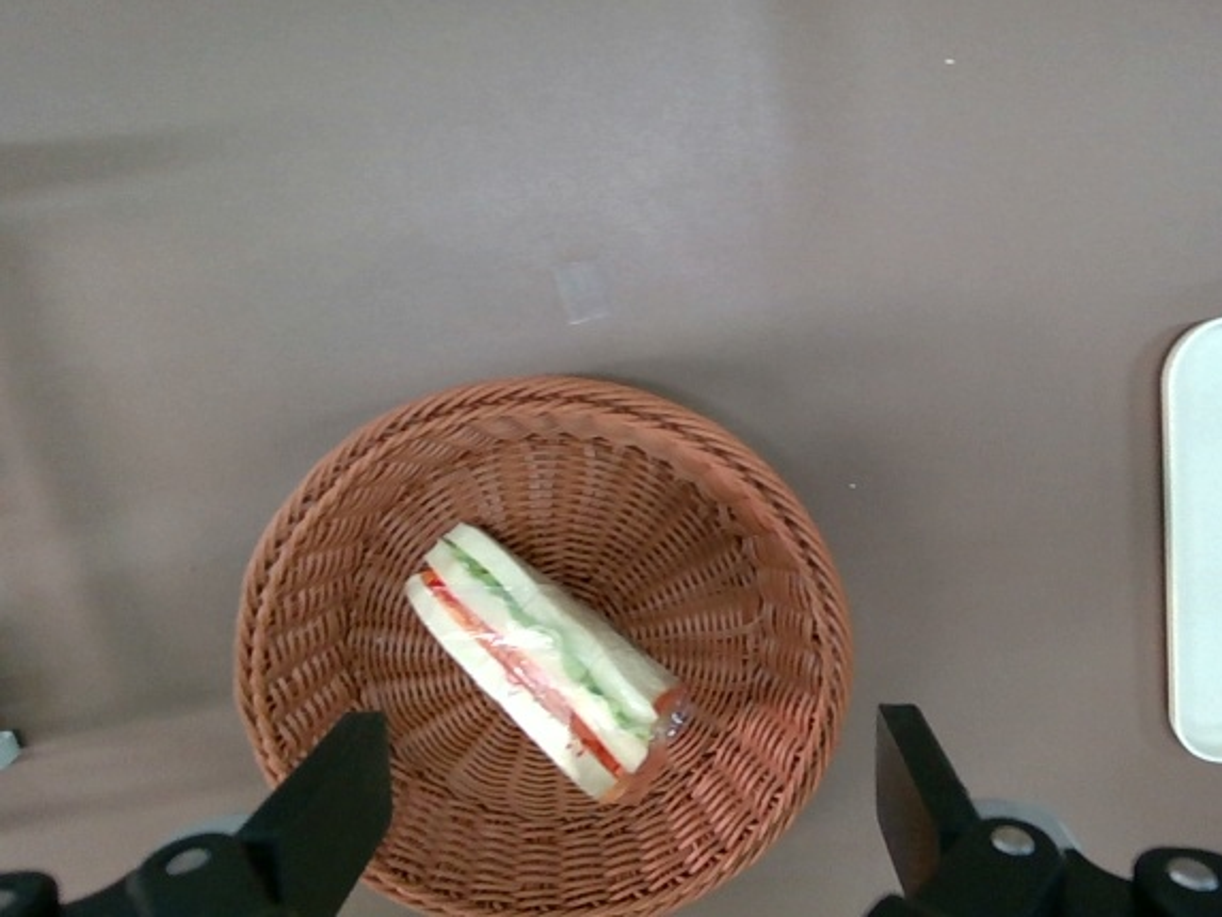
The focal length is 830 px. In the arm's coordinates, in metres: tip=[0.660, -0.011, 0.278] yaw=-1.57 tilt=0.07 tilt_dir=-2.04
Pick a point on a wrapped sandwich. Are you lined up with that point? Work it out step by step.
Wrapped sandwich: at (549, 660)
Going straight down, the gripper lands at: (629, 433)
Error right in the picture ≈ -0.037 m
Error up in the picture ≈ -0.092 m
Picture right, in the arm's axes = (cos(yaw), sin(yaw)) = (cos(-1.57), sin(-1.57)) = (0.001, -1.000)
Picture up, in the arm's axes = (-sin(yaw), cos(yaw)) = (1.000, 0.001)
Move = error right × picture right + error up × picture up = -0.037 × (0.001, -1.000) + (-0.092) × (1.000, 0.001) = (-0.092, 0.037) m
Goal = tip + move = (0.660, -0.011) + (-0.092, 0.037) = (0.568, 0.026) m
Distance to move = √((-0.092)² + 0.037²) = 0.099 m
Lined up (within 0.02 m)? 0.099 ≥ 0.02, so no
